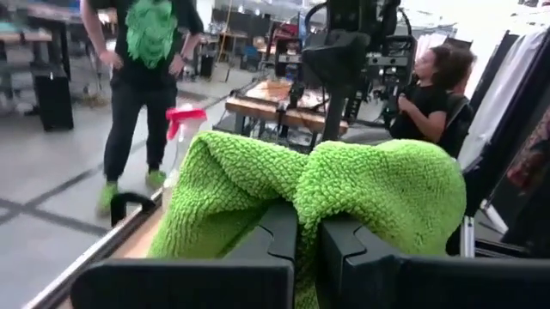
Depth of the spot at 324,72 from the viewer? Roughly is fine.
around 33 cm

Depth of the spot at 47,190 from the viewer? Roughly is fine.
around 196 cm

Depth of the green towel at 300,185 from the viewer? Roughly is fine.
around 9 cm

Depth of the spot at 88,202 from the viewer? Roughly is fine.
around 193 cm

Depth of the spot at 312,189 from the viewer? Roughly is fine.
around 9 cm

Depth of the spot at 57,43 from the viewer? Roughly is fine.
around 320 cm

